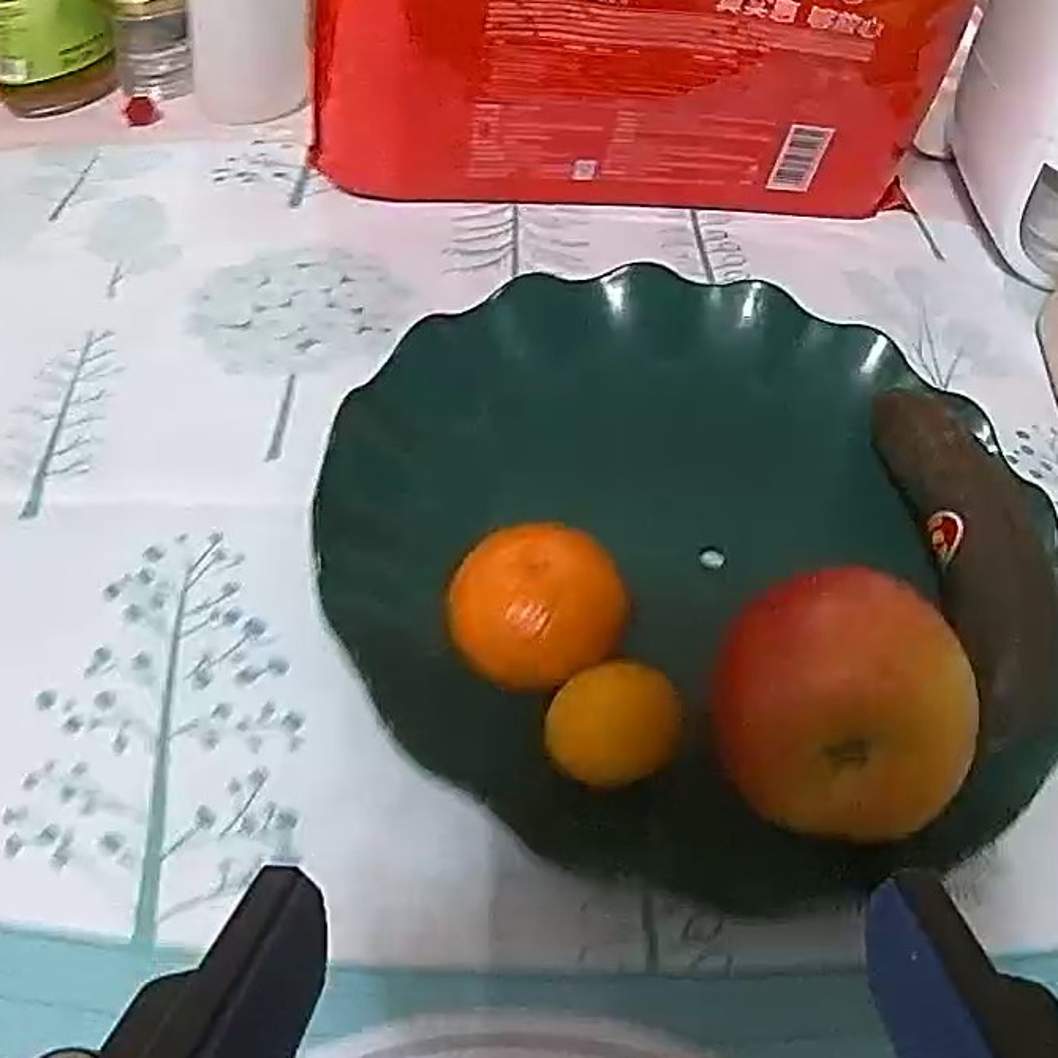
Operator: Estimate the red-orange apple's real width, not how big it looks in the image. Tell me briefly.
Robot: 66 mm wide.
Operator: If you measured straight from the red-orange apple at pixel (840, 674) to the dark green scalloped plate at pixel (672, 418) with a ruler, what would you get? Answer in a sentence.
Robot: The distance is about 148 mm.
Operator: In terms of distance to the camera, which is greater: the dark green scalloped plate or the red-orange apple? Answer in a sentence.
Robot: That would be the dark green scalloped plate.
